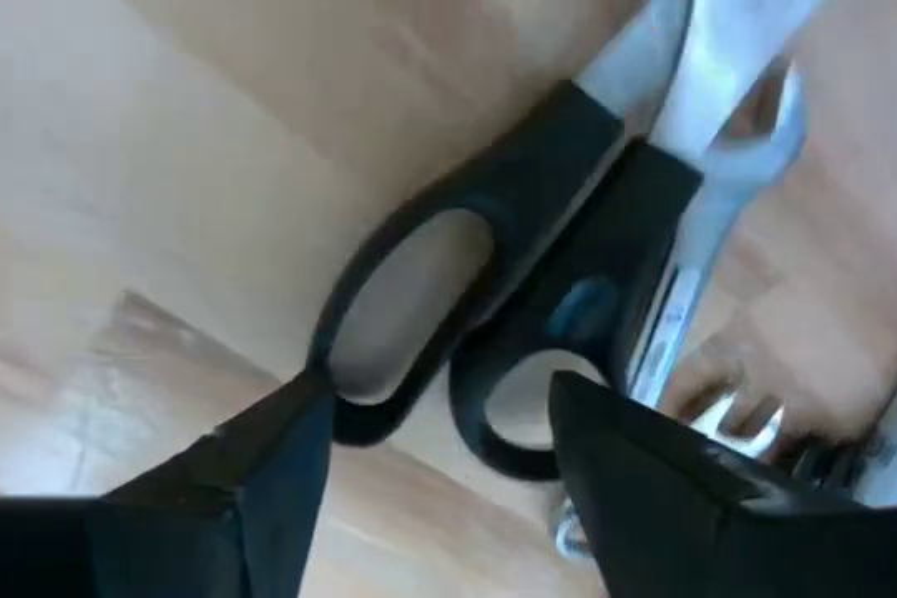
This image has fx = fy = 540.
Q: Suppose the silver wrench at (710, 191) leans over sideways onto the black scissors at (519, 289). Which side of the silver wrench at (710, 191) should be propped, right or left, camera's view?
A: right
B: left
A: B
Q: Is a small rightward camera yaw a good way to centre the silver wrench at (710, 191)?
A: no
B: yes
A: B
